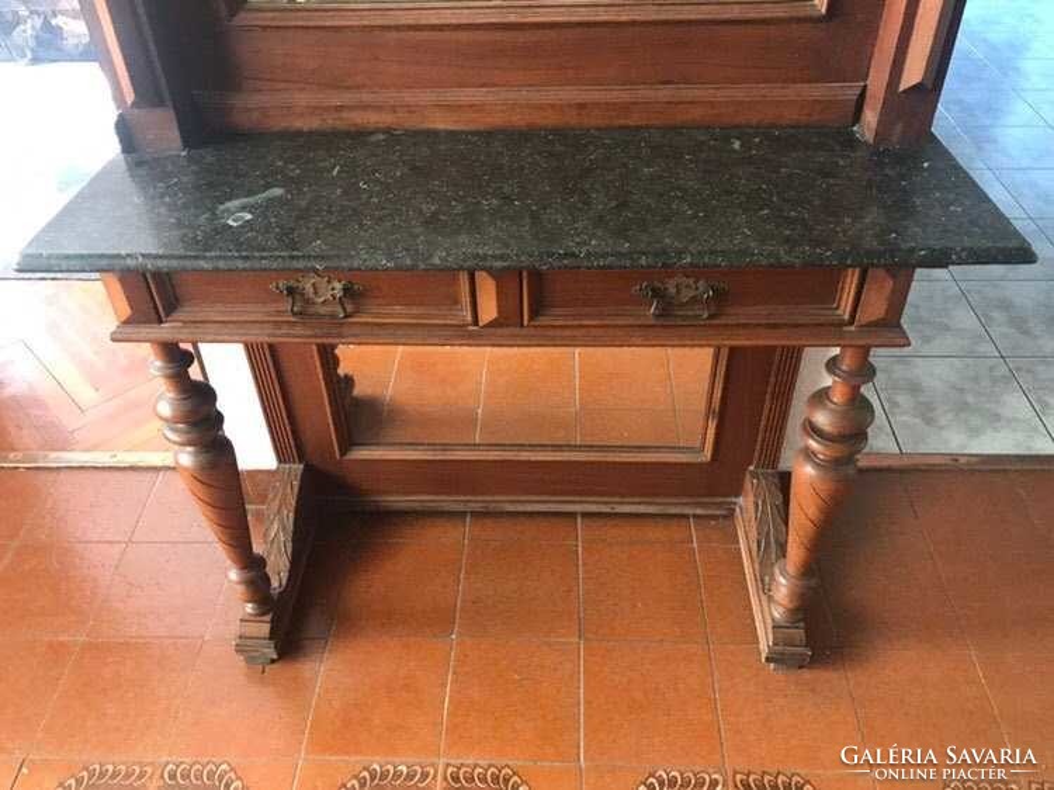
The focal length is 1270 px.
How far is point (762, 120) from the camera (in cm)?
162.8
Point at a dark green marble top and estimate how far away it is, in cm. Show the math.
Position in the image: (533, 207)
Edge pixels: (27, 249), (983, 200)
Size in the image = sqrt((983 - 27)^2 + (249 - 200)^2) = 957 px
Actual size: about 113.9 cm
Depth = focal length * actual size / size in the image = 1270 * 113.9 / 957 = 151.2 cm
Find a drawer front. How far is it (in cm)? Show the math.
Position in the image: (692, 297)
Edge pixels: (526, 297), (855, 297)
Size in the image = 855 - 526 = 329 px
Actual size: about 39.0 cm
Depth = focal length * actual size / size in the image = 1270 * 39.0 / 329 = 150.5 cm
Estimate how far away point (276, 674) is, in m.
1.87
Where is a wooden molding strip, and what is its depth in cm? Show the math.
Position in the image: (533, 94)
Edge pixels: (201, 100), (859, 89)
Size in the image = sqrt((859 - 201)^2 + (100 - 89)^2) = 658 px
Actual size: about 84.4 cm
Depth = focal length * actual size / size in the image = 1270 * 84.4 / 658 = 162.9 cm
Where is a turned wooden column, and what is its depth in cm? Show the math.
Position in the image: (821, 477)
Edge pixels: (782, 620), (857, 347)
Size in the image = sqrt((857 - 782)^2 + (620 - 347)^2) = 283 px
Actual size: about 36.6 cm
Depth = focal length * actual size / size in the image = 1270 * 36.6 / 283 = 164.2 cm
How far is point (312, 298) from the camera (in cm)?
151.0
